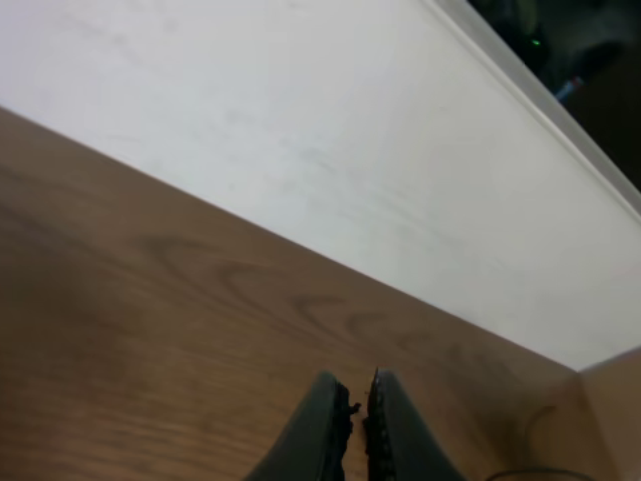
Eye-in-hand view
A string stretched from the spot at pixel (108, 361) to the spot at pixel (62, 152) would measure 24.0 centimeters.
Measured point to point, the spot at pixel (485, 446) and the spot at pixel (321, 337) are 34.6 centimeters apart.
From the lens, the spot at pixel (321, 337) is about 58.1 centimeters away.
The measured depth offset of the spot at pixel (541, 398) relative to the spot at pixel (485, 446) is 20.4 centimeters.
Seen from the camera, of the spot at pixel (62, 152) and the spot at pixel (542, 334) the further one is the spot at pixel (542, 334).
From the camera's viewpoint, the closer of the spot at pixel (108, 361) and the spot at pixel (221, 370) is the spot at pixel (108, 361).
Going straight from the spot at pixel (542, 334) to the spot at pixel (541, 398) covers 13.4 centimeters.
